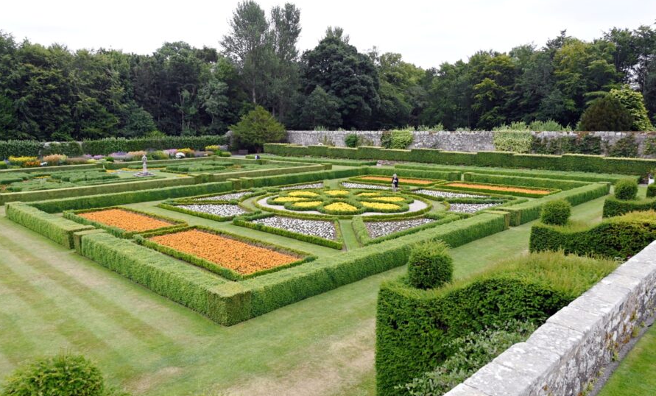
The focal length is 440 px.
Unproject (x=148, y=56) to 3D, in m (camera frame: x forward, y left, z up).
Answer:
(60.11, 24.37, 19.23)

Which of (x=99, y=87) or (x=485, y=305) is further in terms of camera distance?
(x=99, y=87)

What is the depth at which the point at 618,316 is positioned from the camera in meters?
4.47

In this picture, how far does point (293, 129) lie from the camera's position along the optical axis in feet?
178

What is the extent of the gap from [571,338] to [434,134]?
3658 centimetres

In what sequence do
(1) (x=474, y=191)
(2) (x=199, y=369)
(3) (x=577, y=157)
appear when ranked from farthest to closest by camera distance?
(3) (x=577, y=157) → (1) (x=474, y=191) → (2) (x=199, y=369)

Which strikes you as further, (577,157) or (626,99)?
(626,99)

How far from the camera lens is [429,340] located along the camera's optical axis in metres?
5.11

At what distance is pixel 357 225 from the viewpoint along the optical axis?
1395cm

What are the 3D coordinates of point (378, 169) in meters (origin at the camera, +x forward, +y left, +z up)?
(28.03, -3.22, 1.80)

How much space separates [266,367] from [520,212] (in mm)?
11375

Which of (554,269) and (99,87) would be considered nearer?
(554,269)

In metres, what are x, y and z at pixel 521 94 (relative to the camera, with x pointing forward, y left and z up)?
(51.52, -22.53, 12.04)

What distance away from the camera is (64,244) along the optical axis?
485 inches

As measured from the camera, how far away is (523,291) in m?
4.71

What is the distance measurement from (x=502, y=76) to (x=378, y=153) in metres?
25.4

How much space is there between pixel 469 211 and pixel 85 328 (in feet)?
43.3

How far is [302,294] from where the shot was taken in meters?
8.72

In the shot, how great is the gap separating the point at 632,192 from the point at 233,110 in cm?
4676

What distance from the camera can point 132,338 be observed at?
718 cm

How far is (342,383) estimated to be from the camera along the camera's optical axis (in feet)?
19.4

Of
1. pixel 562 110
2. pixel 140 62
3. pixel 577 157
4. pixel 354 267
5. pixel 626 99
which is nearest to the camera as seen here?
pixel 354 267

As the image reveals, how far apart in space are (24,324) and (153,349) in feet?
8.82
